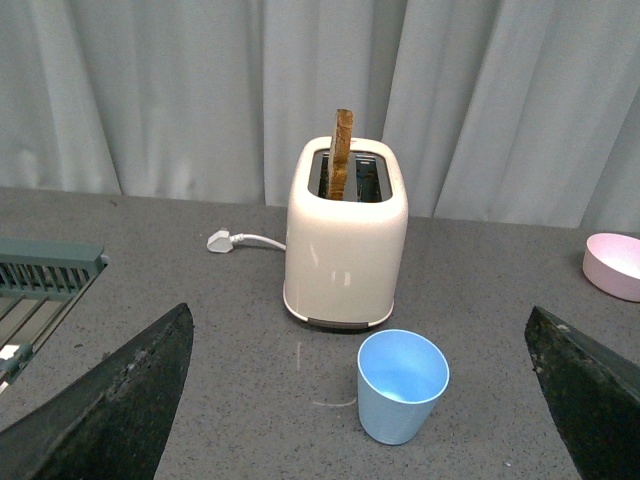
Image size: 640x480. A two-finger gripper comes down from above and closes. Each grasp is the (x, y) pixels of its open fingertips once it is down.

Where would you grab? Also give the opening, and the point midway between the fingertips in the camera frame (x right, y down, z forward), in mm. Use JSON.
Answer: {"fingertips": [[349, 366], [448, 399]], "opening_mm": 90, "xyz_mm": [70, 122, 356]}

